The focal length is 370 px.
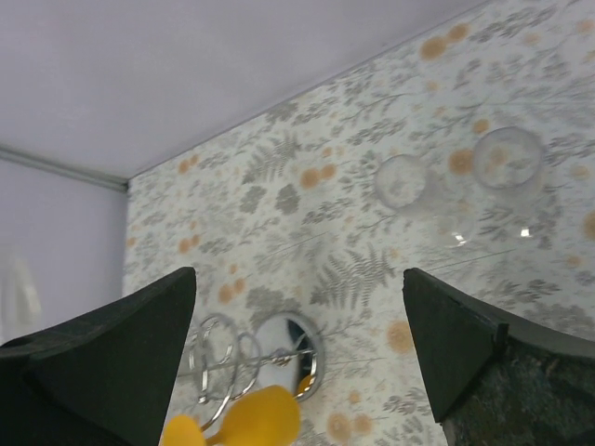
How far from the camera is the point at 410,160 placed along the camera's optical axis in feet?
1.12

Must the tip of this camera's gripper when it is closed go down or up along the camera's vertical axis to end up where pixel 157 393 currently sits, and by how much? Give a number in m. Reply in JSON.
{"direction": "down", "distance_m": 0.032}

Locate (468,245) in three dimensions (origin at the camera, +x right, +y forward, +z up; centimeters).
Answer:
(22.8, 49.3, -2.5)

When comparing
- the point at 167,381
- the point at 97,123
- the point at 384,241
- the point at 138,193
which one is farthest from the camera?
the point at 138,193

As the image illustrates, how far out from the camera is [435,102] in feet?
1.83

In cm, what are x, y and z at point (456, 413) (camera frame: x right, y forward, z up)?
(4.2, 9.7, -5.0)

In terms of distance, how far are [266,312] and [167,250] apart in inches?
13.48

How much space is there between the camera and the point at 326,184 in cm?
64.5

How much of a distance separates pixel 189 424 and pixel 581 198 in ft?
1.71

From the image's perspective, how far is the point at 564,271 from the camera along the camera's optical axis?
1.400ft

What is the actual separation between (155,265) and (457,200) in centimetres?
70.0

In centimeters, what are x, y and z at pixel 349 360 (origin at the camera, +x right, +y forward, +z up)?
(7.4, 55.9, -20.6)

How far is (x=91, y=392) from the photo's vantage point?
0.247ft

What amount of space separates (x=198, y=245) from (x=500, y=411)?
783 mm

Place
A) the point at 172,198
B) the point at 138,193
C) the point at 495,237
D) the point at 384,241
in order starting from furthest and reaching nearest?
the point at 138,193 > the point at 172,198 > the point at 384,241 > the point at 495,237

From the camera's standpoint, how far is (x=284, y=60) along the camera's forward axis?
64.5 centimetres

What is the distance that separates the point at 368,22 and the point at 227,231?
0.47 m

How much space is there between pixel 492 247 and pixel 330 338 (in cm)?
27.7

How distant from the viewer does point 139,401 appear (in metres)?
0.10

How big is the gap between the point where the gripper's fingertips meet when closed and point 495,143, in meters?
0.24

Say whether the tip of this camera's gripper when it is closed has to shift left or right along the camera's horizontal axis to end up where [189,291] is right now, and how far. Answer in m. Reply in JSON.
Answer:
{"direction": "left", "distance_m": 0.042}

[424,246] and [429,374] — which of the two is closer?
[429,374]

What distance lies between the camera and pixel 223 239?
2.517ft

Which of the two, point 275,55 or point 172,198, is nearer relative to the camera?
point 275,55

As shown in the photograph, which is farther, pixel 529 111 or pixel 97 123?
pixel 97 123

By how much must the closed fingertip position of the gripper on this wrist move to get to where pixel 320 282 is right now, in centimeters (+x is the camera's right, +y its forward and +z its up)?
(3.4, 46.5, -7.5)

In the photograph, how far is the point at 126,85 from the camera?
2.214 ft
